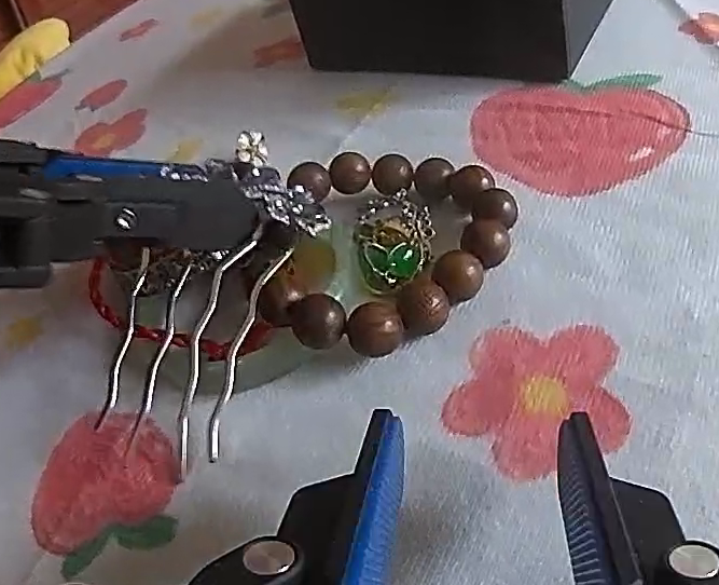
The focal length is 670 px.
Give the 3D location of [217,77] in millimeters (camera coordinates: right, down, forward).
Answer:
(-77, -110, 330)

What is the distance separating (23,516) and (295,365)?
92mm

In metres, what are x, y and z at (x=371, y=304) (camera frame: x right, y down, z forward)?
(0.003, 0.003, 0.166)

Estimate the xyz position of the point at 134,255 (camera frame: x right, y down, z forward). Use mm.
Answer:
(-66, -10, 185)

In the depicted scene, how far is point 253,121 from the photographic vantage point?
0.921 ft

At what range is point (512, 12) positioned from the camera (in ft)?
0.750

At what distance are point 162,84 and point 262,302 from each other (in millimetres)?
222

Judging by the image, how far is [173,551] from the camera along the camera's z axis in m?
0.146

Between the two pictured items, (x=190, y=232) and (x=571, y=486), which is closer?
(x=571, y=486)

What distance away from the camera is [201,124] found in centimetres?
29.3

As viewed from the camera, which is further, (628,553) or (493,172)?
(493,172)

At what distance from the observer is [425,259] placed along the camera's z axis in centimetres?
18.5

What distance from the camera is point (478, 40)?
0.805ft

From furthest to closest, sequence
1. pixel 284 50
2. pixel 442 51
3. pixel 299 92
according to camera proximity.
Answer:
pixel 284 50 → pixel 299 92 → pixel 442 51

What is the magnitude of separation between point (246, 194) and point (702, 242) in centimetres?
12.8

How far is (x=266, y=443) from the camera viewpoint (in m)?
0.160

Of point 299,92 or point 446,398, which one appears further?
point 299,92

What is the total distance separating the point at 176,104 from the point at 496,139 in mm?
175

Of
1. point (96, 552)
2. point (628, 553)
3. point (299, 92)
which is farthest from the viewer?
point (299, 92)

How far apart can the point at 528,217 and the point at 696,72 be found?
109 millimetres

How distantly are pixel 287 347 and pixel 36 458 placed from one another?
0.279 feet

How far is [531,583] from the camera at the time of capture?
0.389 ft

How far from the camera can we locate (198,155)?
27.2cm
